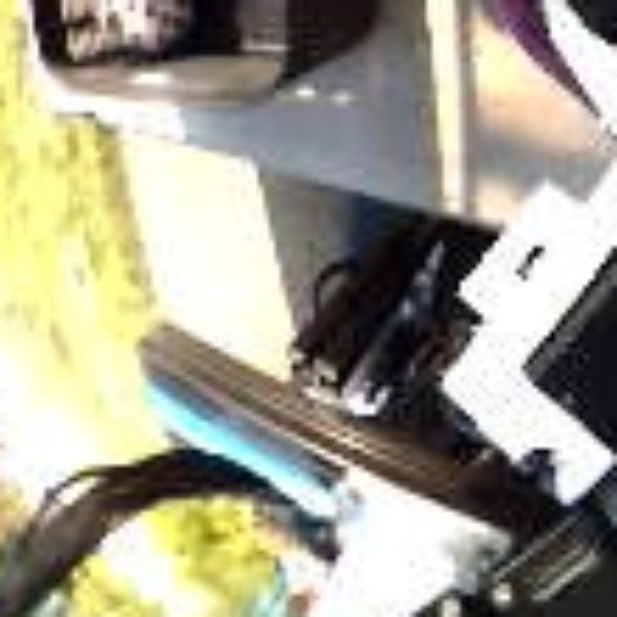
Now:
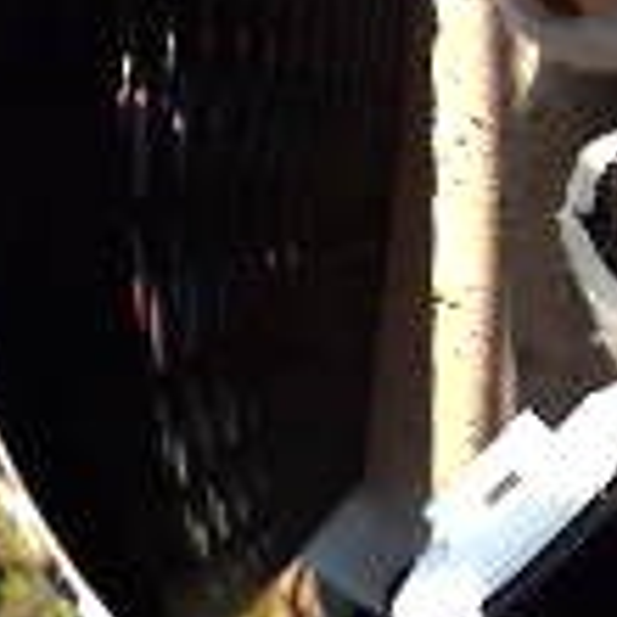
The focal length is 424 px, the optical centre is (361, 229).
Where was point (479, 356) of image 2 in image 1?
out of view
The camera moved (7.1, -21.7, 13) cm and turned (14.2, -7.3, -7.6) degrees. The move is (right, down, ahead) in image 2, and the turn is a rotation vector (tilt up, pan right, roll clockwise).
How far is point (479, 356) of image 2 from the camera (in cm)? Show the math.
In image 1: out of view, so can't triangulate
Depth ~ 15.6 cm
